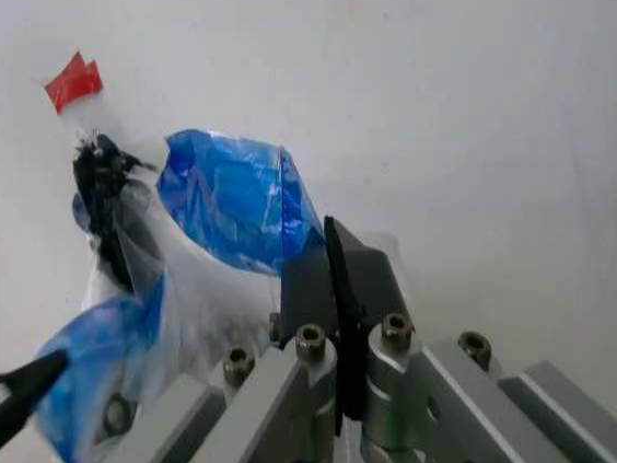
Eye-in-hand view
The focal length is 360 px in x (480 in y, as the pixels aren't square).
Along the camera's viewing axis, pixel (x=149, y=95) is 33.9 centimeters out.
The distance from the camera to pixel (x=367, y=168) comes out to 33.7 centimeters.
Pixel (x=399, y=51) sits 31.6 centimeters from the camera.
The 3D distance between pixel (x=367, y=168) and pixel (x=214, y=284) comes to 16.2 centimeters.
